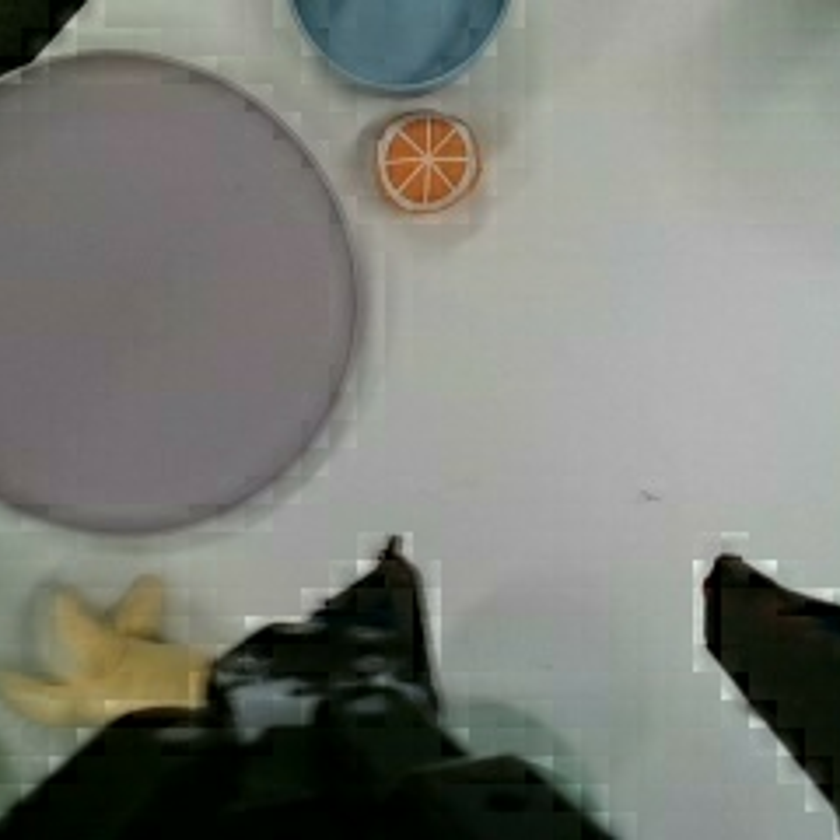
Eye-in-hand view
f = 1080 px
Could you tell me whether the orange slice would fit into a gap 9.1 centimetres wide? yes
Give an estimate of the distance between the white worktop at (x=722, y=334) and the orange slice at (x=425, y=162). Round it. Around 16 centimetres.
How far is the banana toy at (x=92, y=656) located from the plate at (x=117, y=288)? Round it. Straight line: 16 centimetres.
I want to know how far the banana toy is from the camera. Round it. Maybe 48 centimetres.
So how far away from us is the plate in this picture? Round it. Looks like 49 centimetres.
